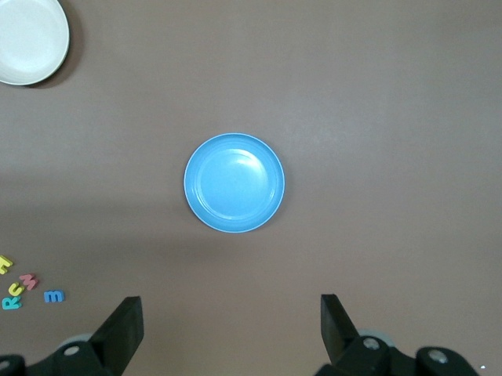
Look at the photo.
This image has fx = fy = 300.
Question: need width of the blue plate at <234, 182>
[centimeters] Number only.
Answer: 19.9

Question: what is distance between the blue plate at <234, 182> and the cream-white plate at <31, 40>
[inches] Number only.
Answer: 19.3

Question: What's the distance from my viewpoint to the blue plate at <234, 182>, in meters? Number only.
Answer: 0.615

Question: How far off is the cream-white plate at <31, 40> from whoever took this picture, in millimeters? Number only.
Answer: 595

